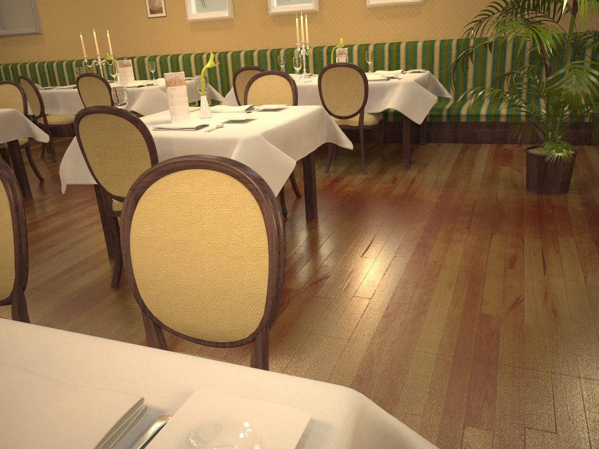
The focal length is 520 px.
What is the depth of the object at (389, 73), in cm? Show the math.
Opposite edges: (373, 72), (402, 72)
True span ≈ 29.3 cm
Apparent span = 402 - 373 = 29 px
Depth = focal length · true span / apparent span = 520 · 29.3 / 29 = 525.4 cm
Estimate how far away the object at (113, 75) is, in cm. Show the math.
Opposite edges: (111, 64), (118, 83)
True span ≈ 22.7 cm
Apparent span = √((118 - 111)² + (83 - 64)²) = 20 px
Depth = focal length · true span / apparent span = 520 · 22.7 / 20 = 590.2 cm
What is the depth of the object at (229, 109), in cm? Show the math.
Opposite edges: (210, 108), (254, 108)
True span ≈ 28.3 cm
Apparent span = 254 - 210 = 44 px
Depth = focal length · true span / apparent span = 520 · 28.3 / 44 = 334.5 cm
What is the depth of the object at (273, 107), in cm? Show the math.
Opposite edges: (256, 107), (286, 106)
True span ≈ 19.3 cm
Apparent span = √((286 - 256)² + (107 - 106)²) = 30 px
Depth = focal length · true span / apparent span = 520 · 19.3 / 30 = 334.5 cm
